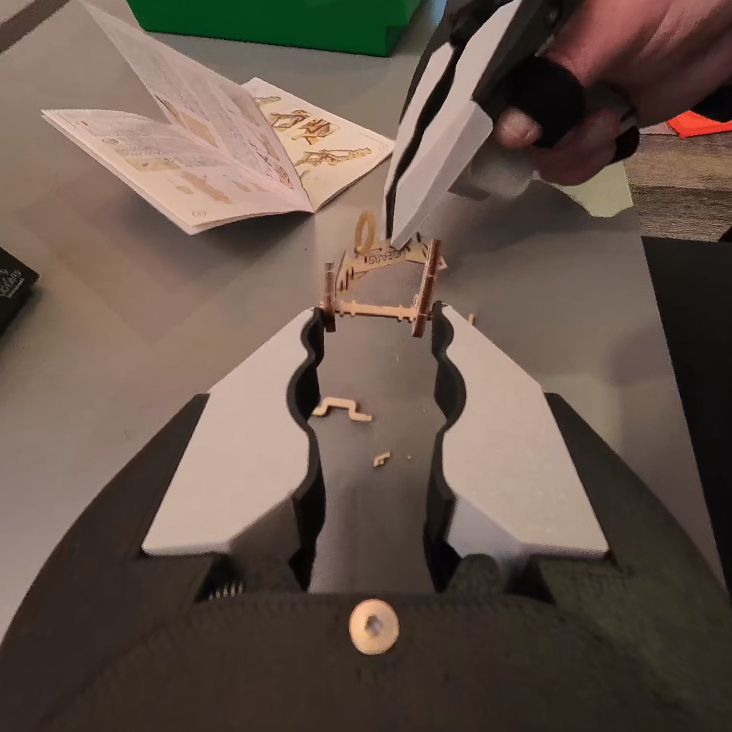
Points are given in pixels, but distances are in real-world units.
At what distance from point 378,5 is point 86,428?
0.373 m

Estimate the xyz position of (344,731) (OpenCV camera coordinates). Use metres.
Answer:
(-0.002, 0.038, 0.043)

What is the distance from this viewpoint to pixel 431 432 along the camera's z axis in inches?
7.24

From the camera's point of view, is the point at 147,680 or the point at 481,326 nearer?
the point at 147,680

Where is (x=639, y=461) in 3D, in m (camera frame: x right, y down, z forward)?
(0.120, 0.041, 0.171)

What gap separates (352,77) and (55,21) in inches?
13.98

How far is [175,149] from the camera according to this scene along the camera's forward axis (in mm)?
260

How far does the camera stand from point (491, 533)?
0.065 m

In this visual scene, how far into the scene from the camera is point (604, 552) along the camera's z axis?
0.201 feet

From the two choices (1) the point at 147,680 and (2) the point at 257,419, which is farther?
(2) the point at 257,419

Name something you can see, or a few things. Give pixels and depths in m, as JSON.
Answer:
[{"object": "open paper instruction booklet", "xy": [190, 153], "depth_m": 0.262}]

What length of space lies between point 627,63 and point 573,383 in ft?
0.468

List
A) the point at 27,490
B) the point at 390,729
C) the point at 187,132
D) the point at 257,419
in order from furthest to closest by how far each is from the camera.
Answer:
the point at 187,132 > the point at 27,490 > the point at 257,419 > the point at 390,729

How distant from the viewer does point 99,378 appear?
0.210 metres

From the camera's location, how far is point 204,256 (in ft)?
0.807

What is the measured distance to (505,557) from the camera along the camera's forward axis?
6.4cm

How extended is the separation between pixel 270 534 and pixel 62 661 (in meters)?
0.028

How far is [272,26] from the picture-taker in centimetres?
35.6
